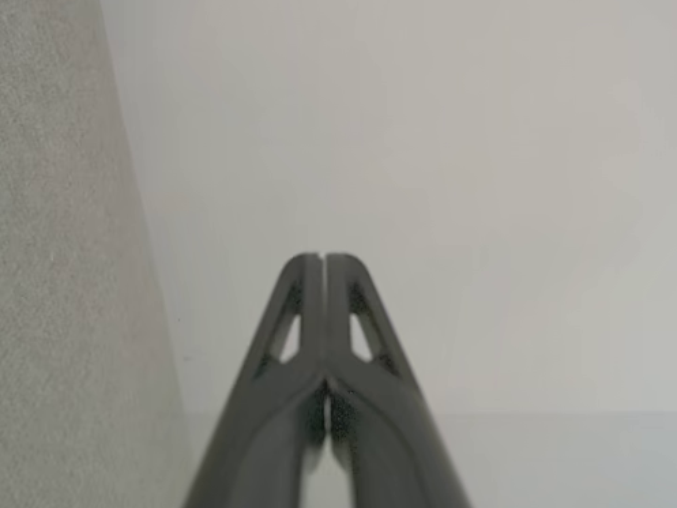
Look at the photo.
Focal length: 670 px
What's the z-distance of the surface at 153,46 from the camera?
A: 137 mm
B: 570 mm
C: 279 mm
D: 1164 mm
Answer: B: 570 mm
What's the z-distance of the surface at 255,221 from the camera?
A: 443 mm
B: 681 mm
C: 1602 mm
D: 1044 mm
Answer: B: 681 mm
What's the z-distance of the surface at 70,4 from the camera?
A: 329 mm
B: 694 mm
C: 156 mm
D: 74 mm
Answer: A: 329 mm
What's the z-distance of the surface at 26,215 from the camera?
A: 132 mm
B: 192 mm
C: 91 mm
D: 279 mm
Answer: D: 279 mm
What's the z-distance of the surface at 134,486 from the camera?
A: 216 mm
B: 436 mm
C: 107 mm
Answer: B: 436 mm
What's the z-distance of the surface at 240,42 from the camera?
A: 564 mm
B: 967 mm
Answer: A: 564 mm
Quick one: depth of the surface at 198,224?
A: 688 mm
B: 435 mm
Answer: A: 688 mm
